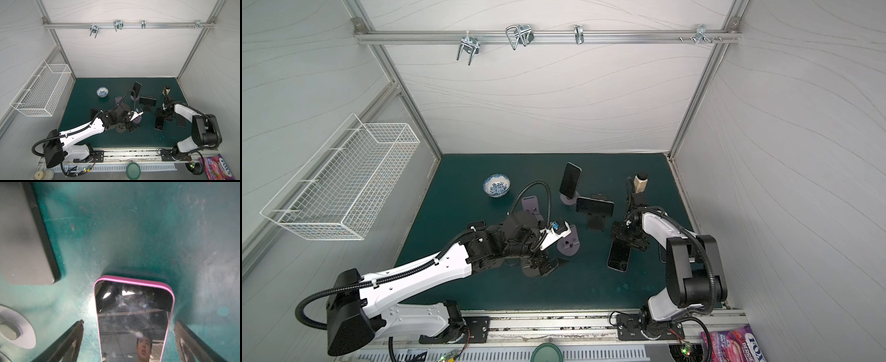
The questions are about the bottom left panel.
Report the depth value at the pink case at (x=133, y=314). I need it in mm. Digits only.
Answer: 97
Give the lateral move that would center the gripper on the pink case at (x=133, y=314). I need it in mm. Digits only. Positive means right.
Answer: 6
